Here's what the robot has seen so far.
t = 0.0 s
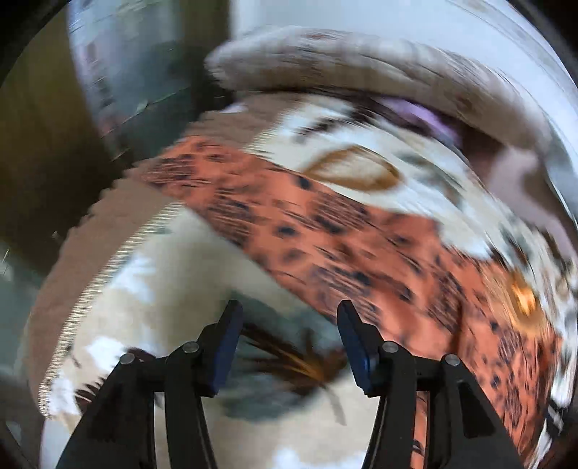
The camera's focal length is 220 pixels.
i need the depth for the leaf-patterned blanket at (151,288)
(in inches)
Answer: 8.0 inches
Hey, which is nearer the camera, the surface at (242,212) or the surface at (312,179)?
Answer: the surface at (242,212)
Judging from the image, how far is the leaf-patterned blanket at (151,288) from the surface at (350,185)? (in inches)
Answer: 11.6 inches
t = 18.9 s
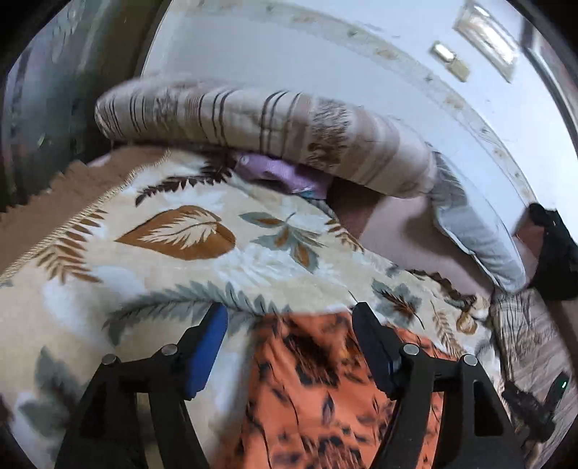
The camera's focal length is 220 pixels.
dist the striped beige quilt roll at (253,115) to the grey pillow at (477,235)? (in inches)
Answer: 23.0 inches
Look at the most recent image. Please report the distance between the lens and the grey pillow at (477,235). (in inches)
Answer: 16.5 inches
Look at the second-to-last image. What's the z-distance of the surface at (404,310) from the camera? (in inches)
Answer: 7.7 inches
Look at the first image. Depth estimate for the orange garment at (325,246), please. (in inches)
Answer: 9.4 inches
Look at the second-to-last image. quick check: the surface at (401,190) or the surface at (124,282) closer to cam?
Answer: the surface at (124,282)
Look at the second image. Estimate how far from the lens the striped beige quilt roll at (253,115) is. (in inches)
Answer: 11.9 inches
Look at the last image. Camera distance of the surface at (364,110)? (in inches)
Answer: 13.1 inches
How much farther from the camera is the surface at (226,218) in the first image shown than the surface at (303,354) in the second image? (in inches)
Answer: 1.4 inches
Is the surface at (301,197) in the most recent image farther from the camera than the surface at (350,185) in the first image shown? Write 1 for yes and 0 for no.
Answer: 1
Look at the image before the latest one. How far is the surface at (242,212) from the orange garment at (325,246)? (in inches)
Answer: 4.1 inches
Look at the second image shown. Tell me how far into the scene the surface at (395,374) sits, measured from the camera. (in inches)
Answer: 2.7 inches
